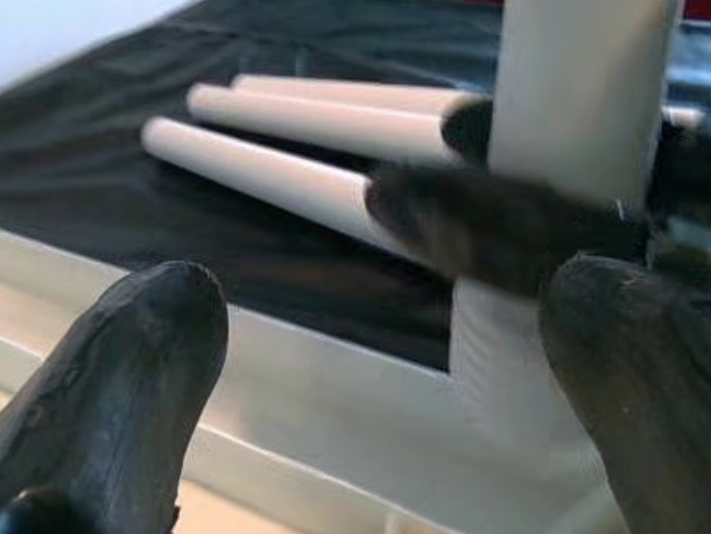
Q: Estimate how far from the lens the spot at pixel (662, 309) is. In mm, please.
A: I'd estimate 77mm.
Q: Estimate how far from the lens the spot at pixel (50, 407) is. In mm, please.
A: I'd estimate 64mm.
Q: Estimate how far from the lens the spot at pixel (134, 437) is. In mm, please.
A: I'd estimate 67mm.
